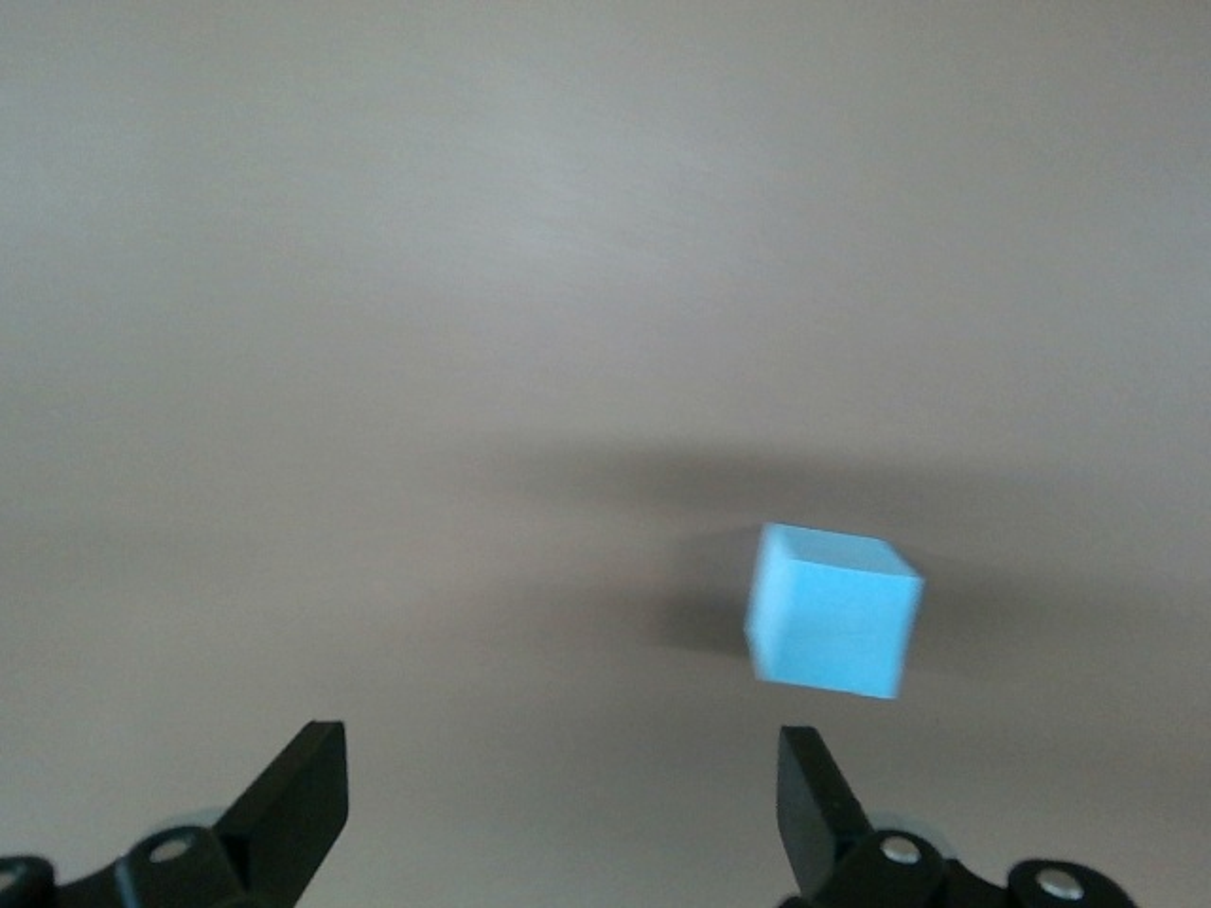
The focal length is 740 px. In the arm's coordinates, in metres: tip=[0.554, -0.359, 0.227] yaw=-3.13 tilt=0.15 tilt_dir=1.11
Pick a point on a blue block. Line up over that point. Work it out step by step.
Blue block: at (833, 608)
Where the gripper would land: (623, 477)
Offset right in the image ≈ 0.093 m
Offset up in the image ≈ -0.034 m
Image right, in the arm's axes = (cos(yaw), sin(yaw)) = (cos(-3.13), sin(-3.13)) = (-1.000, -0.012)
Image up, in the arm's axes = (-sin(yaw), cos(yaw)) = (0.012, -1.000)
Move = offset right · image right + offset up · image up = 0.093 · (-1.000, -0.012) + (-0.034) · (0.012, -1.000) = (-0.093, 0.033) m
Target = tip + move = (0.554, -0.359) + (-0.093, 0.033) = (0.461, -0.326) m
Distance to move = √((-0.093)² + 0.033²) = 0.099 m
Lined up before moving (within 0.02 m)? 0.099 ≥ 0.02, so no
